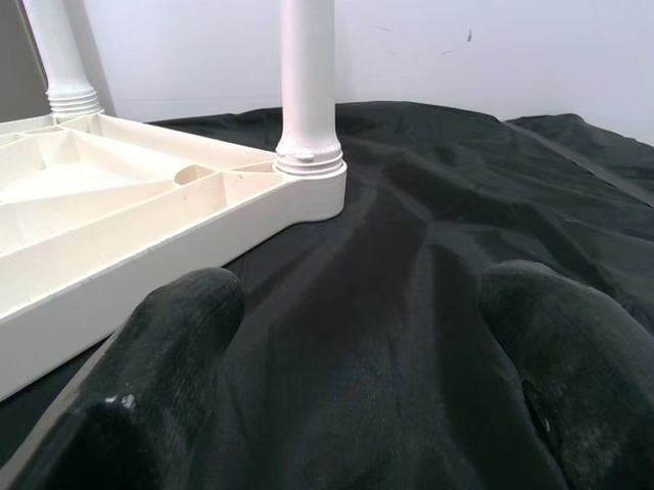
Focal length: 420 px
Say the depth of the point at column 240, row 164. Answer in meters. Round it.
Roughly 0.32m.
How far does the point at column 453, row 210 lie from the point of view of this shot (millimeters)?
Maybe 278mm.
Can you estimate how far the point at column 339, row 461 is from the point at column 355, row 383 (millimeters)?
Estimated: 32mm.
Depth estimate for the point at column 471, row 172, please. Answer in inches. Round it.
Maybe 14in.
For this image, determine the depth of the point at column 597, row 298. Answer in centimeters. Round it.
It's roughly 7cm from the lens.
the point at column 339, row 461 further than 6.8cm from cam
Yes.
